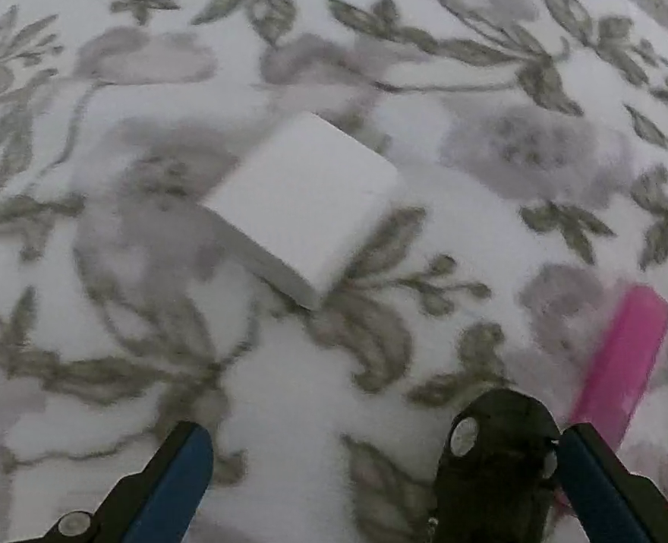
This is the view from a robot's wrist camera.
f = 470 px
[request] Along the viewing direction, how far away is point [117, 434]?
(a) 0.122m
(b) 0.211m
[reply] (a)
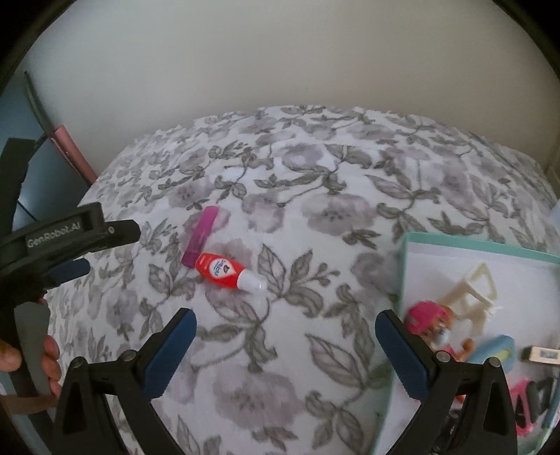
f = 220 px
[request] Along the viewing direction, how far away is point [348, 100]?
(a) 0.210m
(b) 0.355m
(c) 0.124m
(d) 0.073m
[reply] (b)
